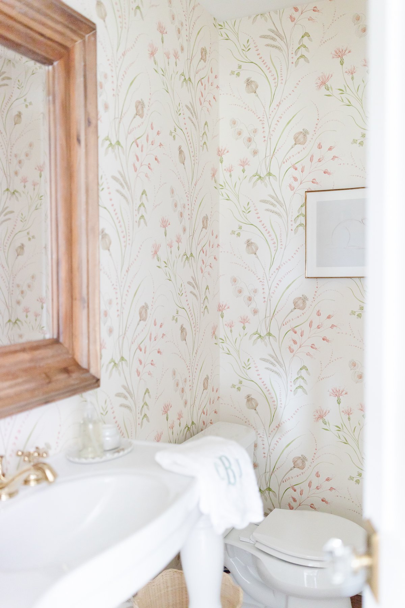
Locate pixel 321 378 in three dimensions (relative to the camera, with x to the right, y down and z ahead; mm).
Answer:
(515, 325, 2225)

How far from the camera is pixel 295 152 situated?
87.8 inches

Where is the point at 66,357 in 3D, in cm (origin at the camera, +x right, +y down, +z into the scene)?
(-35, 14, 132)

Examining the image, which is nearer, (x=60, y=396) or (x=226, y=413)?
(x=60, y=396)

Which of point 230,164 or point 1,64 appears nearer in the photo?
point 1,64

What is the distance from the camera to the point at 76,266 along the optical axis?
1.36 m

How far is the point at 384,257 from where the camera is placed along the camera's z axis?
0.54 m

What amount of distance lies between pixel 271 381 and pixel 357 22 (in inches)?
61.2

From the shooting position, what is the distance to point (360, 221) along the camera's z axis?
2.11 metres

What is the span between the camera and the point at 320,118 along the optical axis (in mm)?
2180

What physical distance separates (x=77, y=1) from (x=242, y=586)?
6.69 ft

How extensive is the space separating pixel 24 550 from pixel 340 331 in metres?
1.54

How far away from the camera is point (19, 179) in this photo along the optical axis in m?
1.22

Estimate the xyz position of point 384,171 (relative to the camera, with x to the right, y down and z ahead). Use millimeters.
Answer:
(192, -140, 542)

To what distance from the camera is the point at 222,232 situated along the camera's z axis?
2396 millimetres

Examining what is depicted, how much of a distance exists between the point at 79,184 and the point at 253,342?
1.24m

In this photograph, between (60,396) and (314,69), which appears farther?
(314,69)

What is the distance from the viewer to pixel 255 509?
1180 mm

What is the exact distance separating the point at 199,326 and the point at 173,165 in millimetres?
680

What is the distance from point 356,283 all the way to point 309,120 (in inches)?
28.8

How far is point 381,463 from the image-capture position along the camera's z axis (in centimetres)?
55
